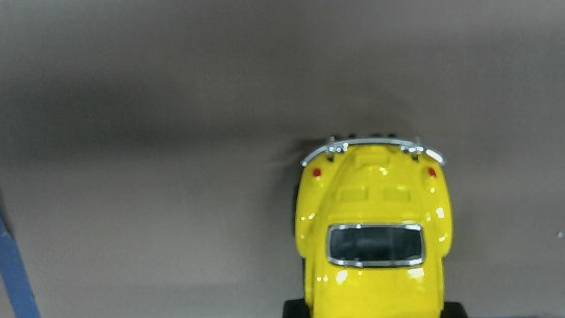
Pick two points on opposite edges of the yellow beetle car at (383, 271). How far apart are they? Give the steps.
True span ~ 3.9 cm
Opposite edges: (304, 271), (442, 271)
Span in pixels = 442 - 304 = 138 px
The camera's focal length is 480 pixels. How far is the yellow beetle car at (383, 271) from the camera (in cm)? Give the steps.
Depth = focal length * true span / span in pixels = 480 * 3.9 / 138 = 13.6 cm
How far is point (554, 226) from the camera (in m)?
0.16
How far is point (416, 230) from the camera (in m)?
0.14
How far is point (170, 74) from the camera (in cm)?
14.5
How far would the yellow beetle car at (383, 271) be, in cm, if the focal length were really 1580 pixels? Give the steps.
Depth = focal length * true span / span in pixels = 1580 * 3.9 / 138 = 44.7 cm
